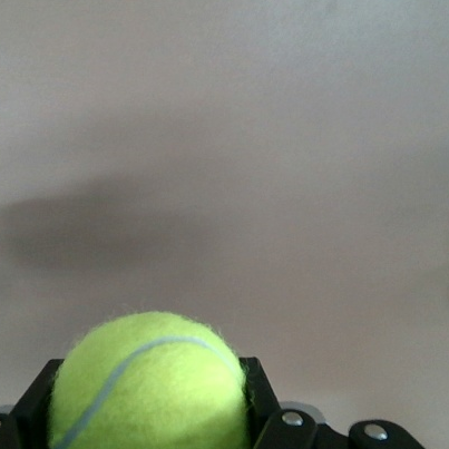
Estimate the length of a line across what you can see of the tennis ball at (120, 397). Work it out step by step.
Physical size: about 5.9 cm
Edges: (51, 397), (244, 397)
Size in pixels = 244 - 51 = 193 px
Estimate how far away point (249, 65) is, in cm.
36.9
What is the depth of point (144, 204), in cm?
41.6
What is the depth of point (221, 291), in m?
0.442
